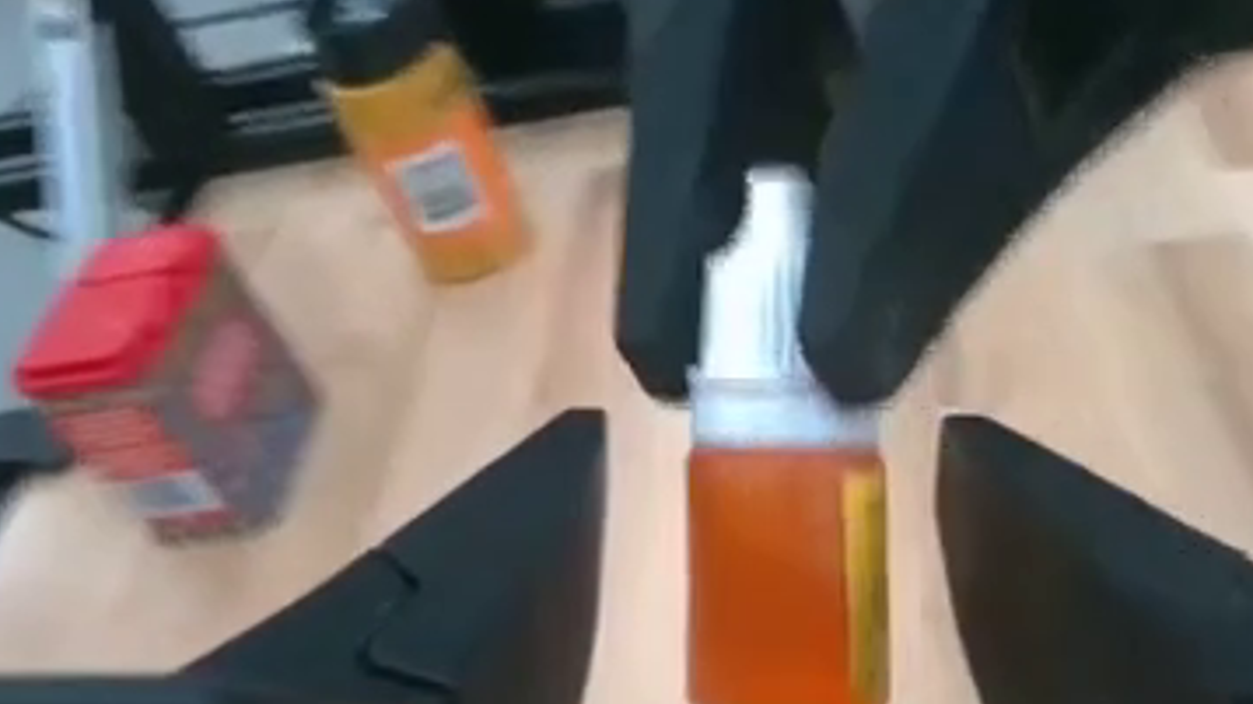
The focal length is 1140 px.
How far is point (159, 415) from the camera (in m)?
0.323
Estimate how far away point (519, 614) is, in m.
0.073
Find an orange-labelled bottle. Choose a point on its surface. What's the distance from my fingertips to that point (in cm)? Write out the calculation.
Where the fingertips would meet: pixel (799, 451), depth ~ 10.9 cm
Orange-labelled bottle: pixel (785, 464), depth ~ 9.8 cm
Forward = object depth - fingertip depth = 9.8 - 10.9 = -1.1 cm
Right of the fingertips ~ -0.2 cm
Down from the fingertips ~ -0.1 cm
Total distance = sqrt(forward**2 + right**2 + down**2) = sqrt((-1.1)**2 + (-0.2)**2 + (-0.1)**2) = 1.1 cm
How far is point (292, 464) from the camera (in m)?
0.375
